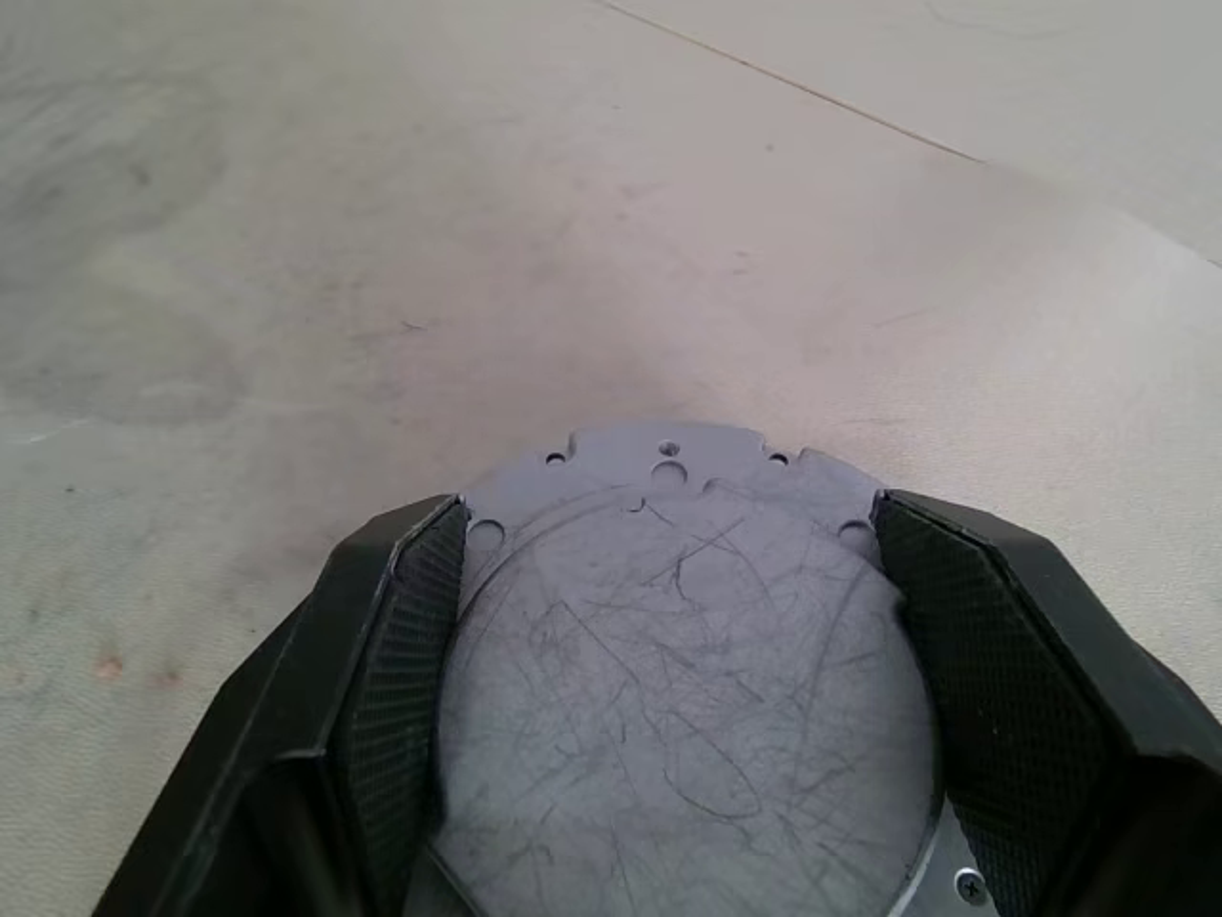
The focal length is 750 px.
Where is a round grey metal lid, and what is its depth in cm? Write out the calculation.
Location: (684, 726)
Endpoints: (447, 670), (917, 670)
Size in pixels = 917 - 447 = 470 px
Real size ≈ 5.1 cm
Depth = focal length · real size / size in pixels = 750 · 5.1 / 470 = 8.1 cm
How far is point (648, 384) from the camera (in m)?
0.14
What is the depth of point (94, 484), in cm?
13.6
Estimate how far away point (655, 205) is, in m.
0.17
